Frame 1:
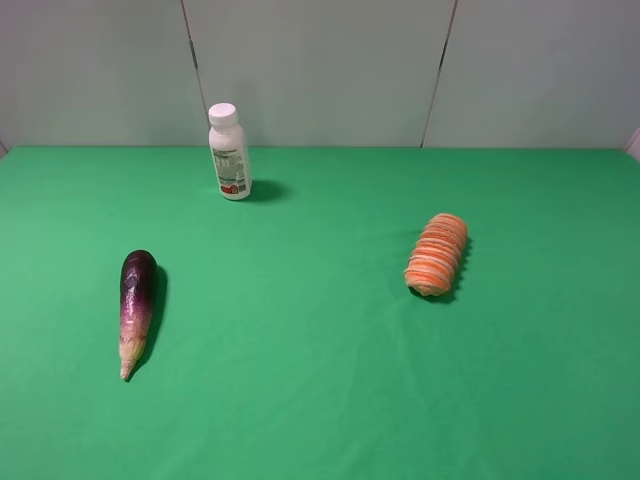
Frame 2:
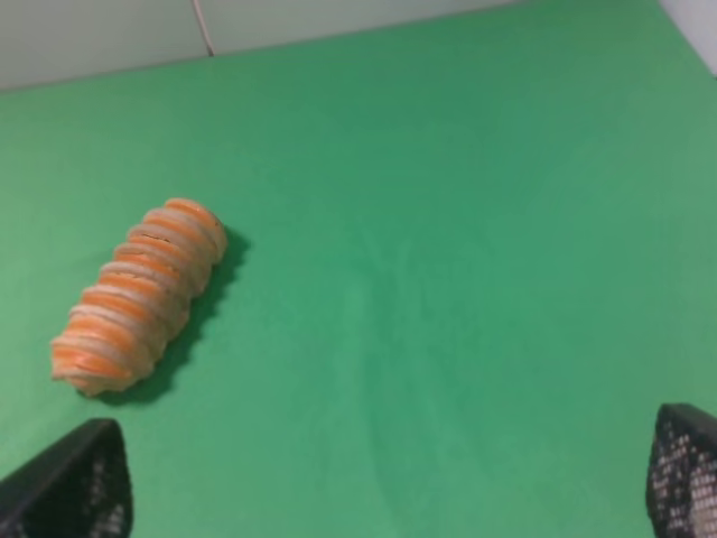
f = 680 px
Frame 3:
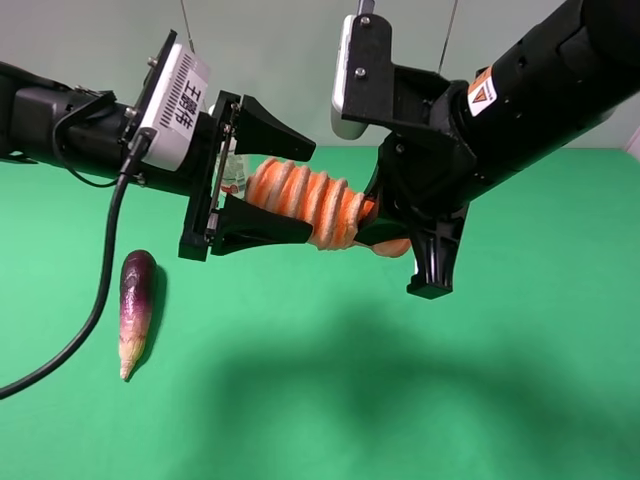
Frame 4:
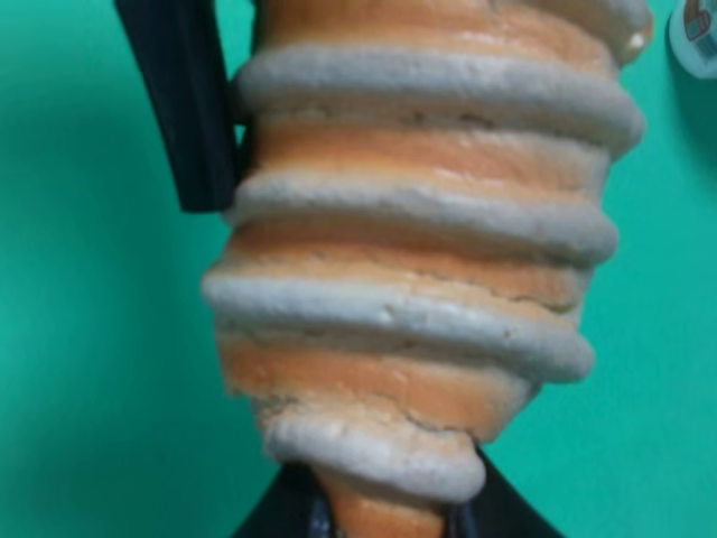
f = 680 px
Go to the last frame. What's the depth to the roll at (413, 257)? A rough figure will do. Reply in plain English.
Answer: Roughly 0.09 m.
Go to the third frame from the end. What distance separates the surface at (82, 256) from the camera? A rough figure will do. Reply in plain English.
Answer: The surface at (82, 256) sits about 0.51 m away.
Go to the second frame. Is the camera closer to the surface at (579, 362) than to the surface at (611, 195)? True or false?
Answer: True.
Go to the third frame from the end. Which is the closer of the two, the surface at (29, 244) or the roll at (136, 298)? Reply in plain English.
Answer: The roll at (136, 298).
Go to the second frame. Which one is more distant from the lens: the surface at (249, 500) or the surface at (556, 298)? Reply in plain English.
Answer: The surface at (556, 298).
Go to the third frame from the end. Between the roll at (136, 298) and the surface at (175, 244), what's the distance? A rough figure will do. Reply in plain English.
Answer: Approximately 0.04 m.
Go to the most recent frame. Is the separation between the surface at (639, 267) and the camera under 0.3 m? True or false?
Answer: False.
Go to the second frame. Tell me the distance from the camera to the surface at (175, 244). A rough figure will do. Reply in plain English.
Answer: Depth: 0.44 m.
